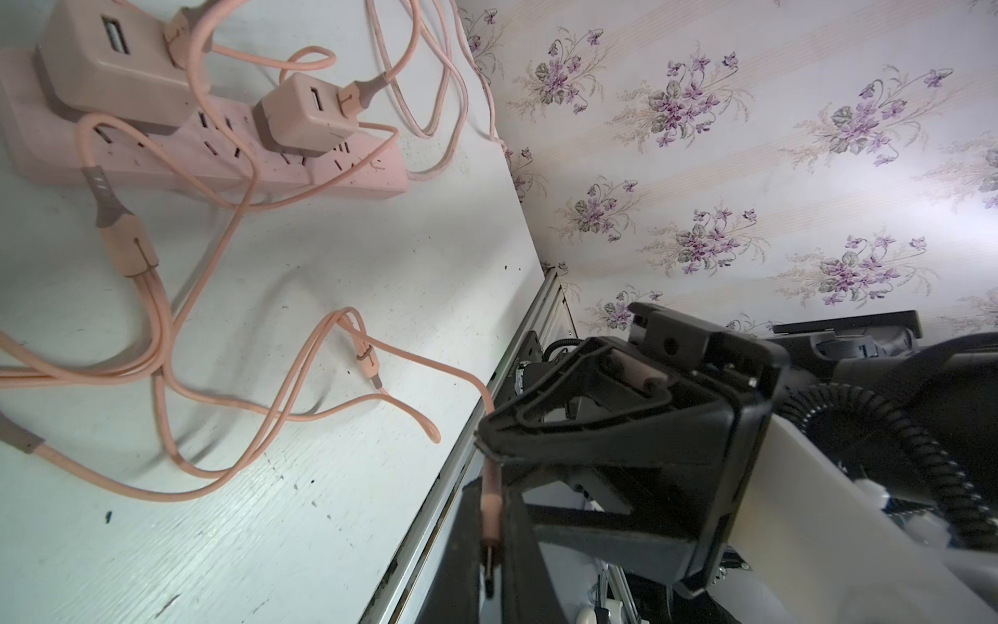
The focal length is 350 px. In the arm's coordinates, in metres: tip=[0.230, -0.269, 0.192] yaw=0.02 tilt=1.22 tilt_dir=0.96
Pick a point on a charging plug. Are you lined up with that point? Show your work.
Charging plug: pixel (490, 512)
Spot straight below the gripper: (198, 485)
Gap right in the picture ~ -0.012 m (as if seen from straight overhead; perspective puts the point's pixel right of the landing spot)
Gap up in the picture ~ -0.001 m
Picture right, in the arm's axes = (cos(yaw), sin(yaw)) = (cos(0.02), sin(0.02)) = (1.000, 0.020)
Picture up, in the arm's axes = (-sin(yaw), cos(yaw)) = (-0.020, 1.000)
Move = gap right * picture right + gap up * picture up = -0.012 * (1.000, 0.020) + (-0.001) * (-0.020, 1.000) = (-0.012, -0.001) m
Target = tip + move = (0.230, -0.269) + (-0.012, -0.001) = (0.218, -0.270) m
Length of the move = sqrt((-0.012)**2 + (-0.001)**2) = 0.012 m
Lined up (within 0.02 m)? 0.012 < 0.02, so yes
